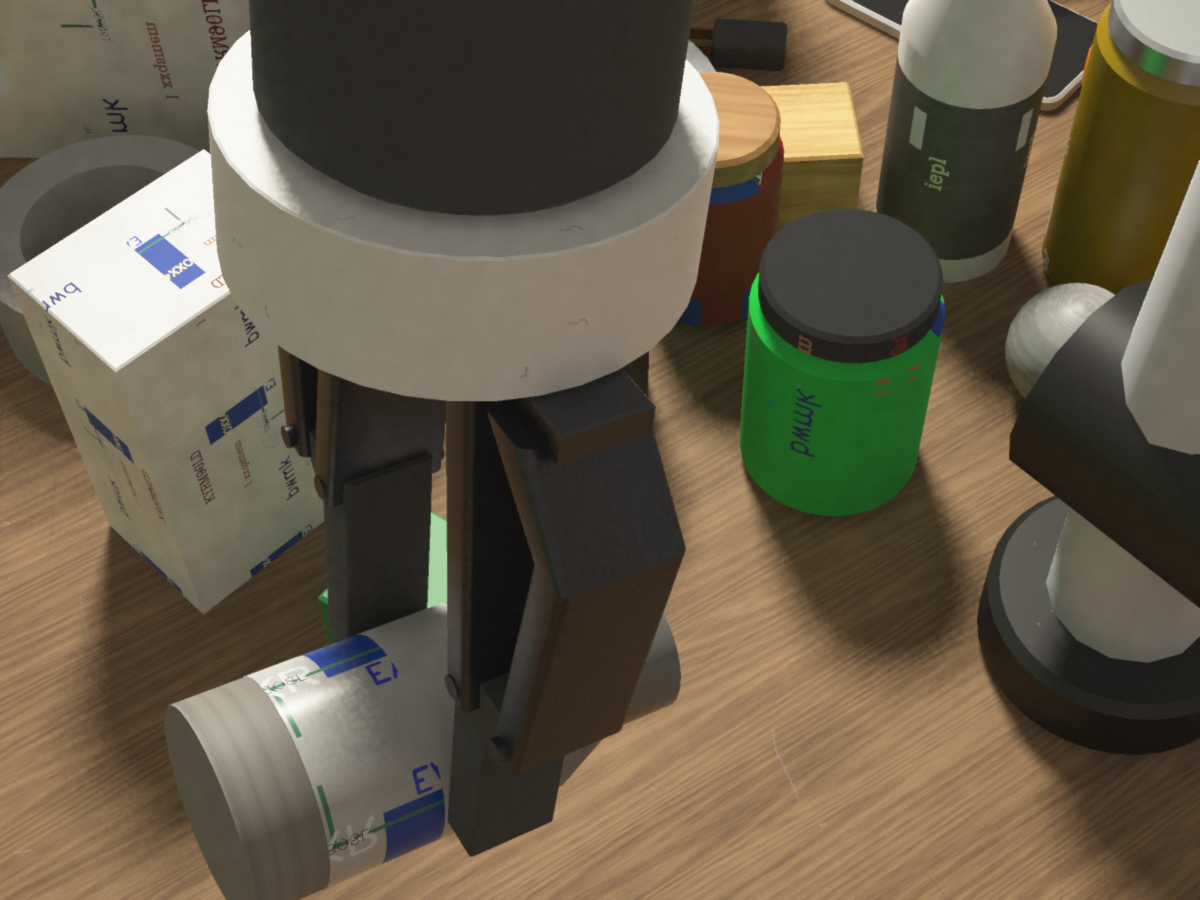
What distance separates the point at (534,149) from the camera? Use centimetres.

Its depth is about 23.4 cm.

What distance separates the jar at (840,360) from the camera? Use centimetres.

Its depth is about 67.6 cm.

What distance separates the box at (170,389) from the camera? Use centimetres.

Its depth is about 63.8 cm.

What distance separates the charger at (744,44) from the camera? Use centimetres.

Its depth is about 90.9 cm.

What distance separates the point at (38,638) from the camera? Use centimetres.

Its depth is about 72.9 cm.

What distance separates the point at (949,676) from the camera? Use centimetres.

Its depth is about 71.1 cm.

